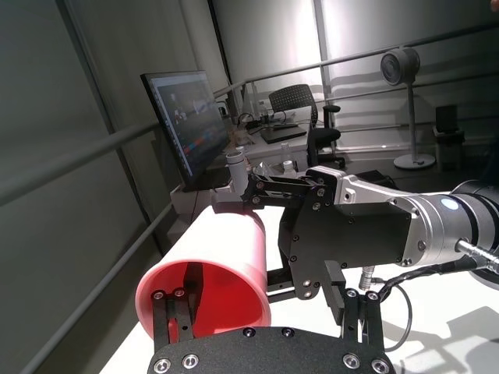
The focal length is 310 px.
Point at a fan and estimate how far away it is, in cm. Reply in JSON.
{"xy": [399, 62], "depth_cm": 227.7}
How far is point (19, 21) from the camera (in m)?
0.948
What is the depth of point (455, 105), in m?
2.384
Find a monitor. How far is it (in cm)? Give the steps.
Pixel: (181, 97)
Endpoints: (172, 72), (209, 164)
Span in the image = √((209 − 172)² + (164 − 72)²) = 99 px
True span ≈ 36.6 cm
Distance = focal length × true span ÷ span in the image = 310 × 36.6 ÷ 99 = 114.6 cm
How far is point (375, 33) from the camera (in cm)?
256.9
